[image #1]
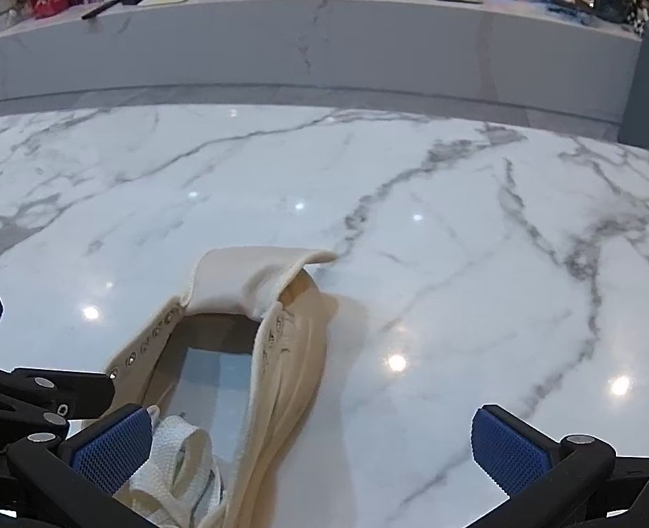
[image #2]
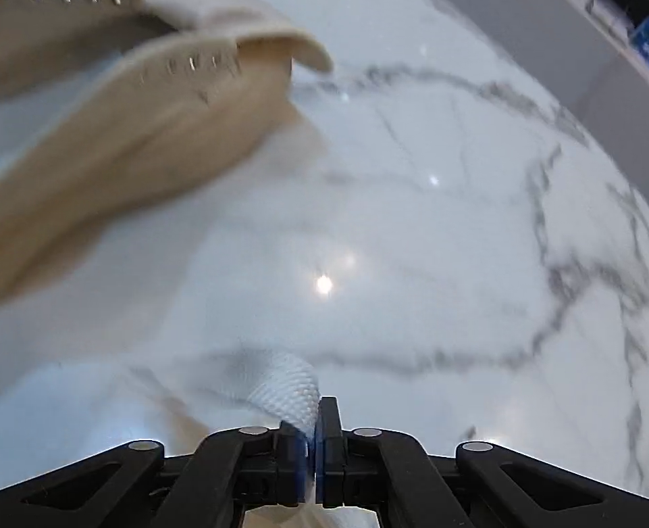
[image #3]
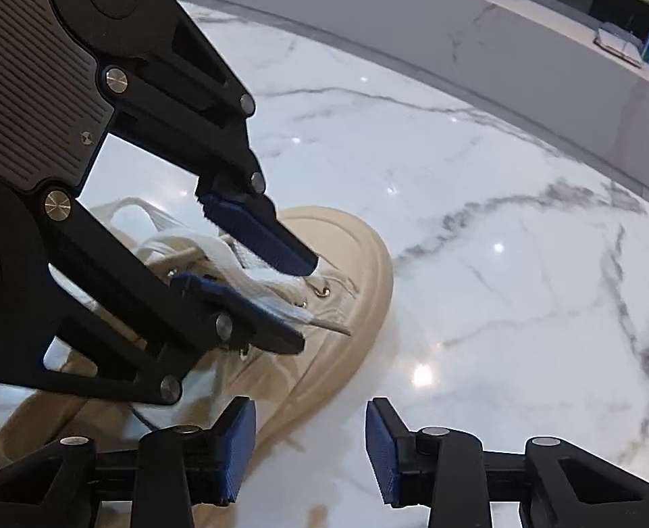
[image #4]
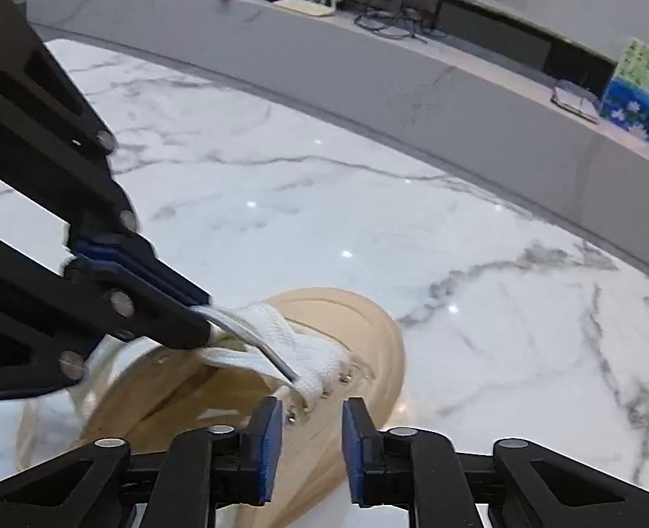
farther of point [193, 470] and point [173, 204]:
point [173, 204]
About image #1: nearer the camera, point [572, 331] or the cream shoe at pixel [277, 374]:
the cream shoe at pixel [277, 374]
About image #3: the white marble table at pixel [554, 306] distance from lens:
35 cm
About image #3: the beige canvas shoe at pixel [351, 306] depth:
25 cm
